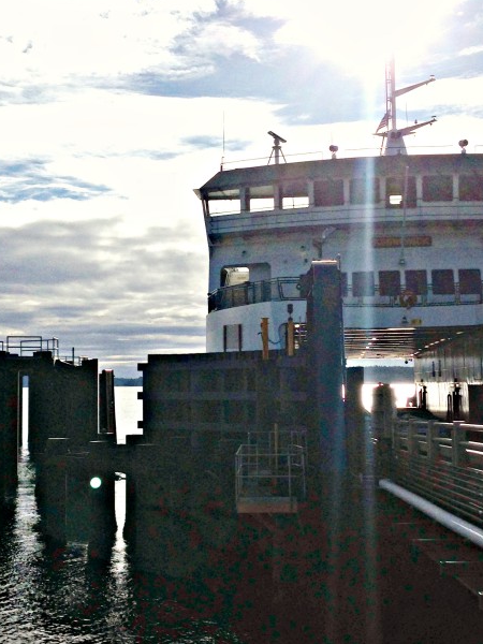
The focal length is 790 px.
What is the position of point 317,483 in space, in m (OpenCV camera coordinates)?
(1.54, 3.29, 16.43)

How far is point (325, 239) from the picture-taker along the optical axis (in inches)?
1013

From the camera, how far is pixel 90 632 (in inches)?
684

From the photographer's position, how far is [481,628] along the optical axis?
14.7 m

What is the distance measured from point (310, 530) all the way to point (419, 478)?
2548 mm

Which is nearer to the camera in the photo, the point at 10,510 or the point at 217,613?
the point at 217,613

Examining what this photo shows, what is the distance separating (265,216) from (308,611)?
50.3 ft

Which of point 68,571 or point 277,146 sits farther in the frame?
point 277,146

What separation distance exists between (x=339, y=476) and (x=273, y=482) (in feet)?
7.28

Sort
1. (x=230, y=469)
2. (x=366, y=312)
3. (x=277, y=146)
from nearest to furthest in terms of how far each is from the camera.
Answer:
(x=230, y=469)
(x=366, y=312)
(x=277, y=146)

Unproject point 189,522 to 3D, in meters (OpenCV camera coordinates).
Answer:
(-1.60, 6.11, 24.59)

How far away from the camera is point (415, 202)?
28457 mm

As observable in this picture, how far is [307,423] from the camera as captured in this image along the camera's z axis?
16856 millimetres

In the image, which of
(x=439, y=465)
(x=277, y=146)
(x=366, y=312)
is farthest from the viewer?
(x=277, y=146)

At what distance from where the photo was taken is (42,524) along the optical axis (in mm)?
31799

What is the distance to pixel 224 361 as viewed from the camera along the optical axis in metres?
21.9

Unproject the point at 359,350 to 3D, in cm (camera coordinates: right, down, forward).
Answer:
(556, 133, 3779)

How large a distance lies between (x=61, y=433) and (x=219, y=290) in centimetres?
1340

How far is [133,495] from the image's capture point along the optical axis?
78.5 ft

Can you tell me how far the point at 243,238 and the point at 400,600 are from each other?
1604cm

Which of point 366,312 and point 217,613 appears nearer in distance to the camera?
point 217,613

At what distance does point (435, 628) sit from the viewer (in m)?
15.0

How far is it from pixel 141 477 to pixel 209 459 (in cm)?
196
